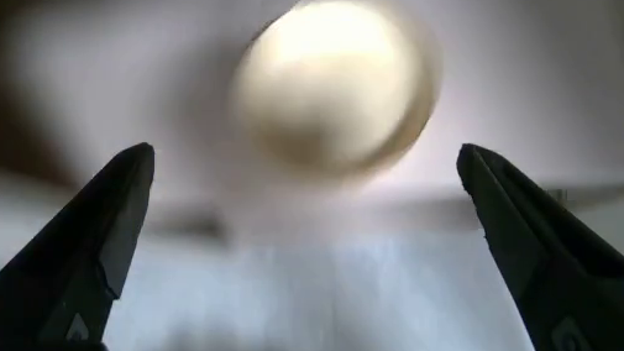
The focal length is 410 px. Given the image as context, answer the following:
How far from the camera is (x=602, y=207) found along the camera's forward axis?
31.4cm

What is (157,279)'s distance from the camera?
723mm

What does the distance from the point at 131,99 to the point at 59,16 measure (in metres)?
0.13

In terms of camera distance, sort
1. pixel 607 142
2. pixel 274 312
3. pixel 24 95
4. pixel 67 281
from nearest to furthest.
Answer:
1. pixel 67 281
2. pixel 607 142
3. pixel 24 95
4. pixel 274 312

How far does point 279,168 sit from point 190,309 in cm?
49.9

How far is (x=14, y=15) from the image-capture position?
0.38 meters

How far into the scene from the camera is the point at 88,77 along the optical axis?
0.36 m

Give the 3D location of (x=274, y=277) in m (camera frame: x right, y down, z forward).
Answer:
(-0.063, 0.173, 0.688)

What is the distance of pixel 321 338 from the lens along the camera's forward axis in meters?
0.66

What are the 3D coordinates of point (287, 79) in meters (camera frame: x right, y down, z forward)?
(-0.020, -0.077, 0.323)

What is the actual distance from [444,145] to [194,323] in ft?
1.89

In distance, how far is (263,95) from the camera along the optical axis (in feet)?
1.06

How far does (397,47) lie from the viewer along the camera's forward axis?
31.2cm

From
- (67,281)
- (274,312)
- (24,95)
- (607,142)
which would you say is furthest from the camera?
(274,312)

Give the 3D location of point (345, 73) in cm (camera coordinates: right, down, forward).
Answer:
(2.6, -8.0, 31.5)

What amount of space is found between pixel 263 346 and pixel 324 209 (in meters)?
0.46

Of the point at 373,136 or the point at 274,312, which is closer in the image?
the point at 373,136

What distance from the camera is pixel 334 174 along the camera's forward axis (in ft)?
0.99

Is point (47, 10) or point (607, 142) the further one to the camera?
point (47, 10)

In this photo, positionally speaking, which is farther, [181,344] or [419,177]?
[181,344]

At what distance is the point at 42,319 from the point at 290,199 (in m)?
0.24

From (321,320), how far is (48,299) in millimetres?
637

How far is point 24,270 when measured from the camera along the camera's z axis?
7.0cm
